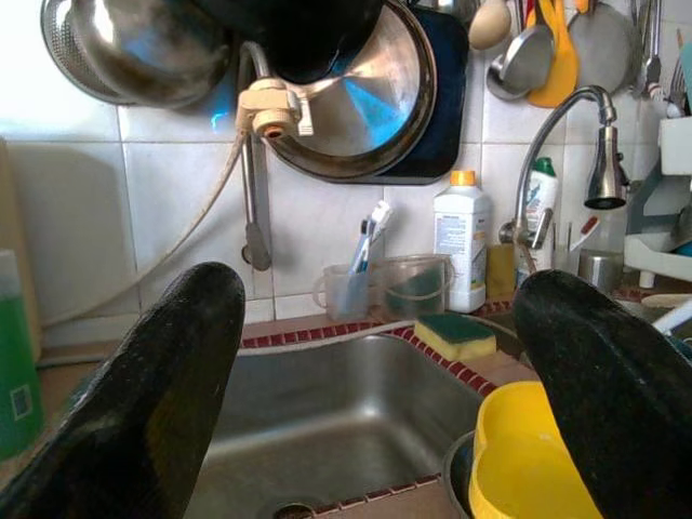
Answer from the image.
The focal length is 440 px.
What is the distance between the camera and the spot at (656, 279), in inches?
~31.8in
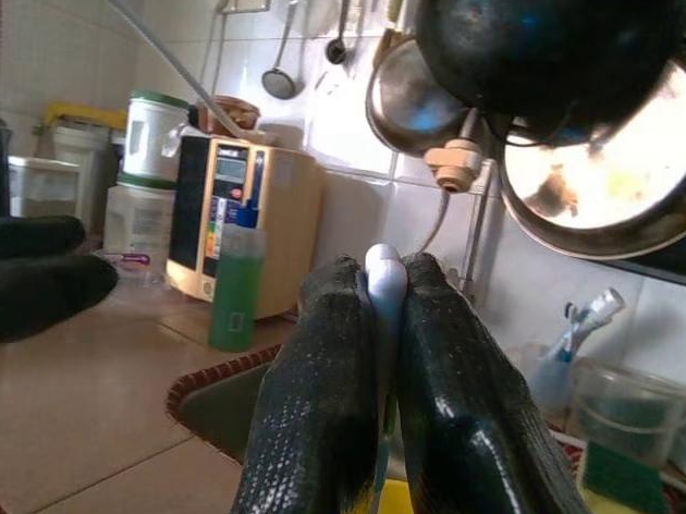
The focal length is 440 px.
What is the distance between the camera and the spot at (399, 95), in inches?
~23.5in
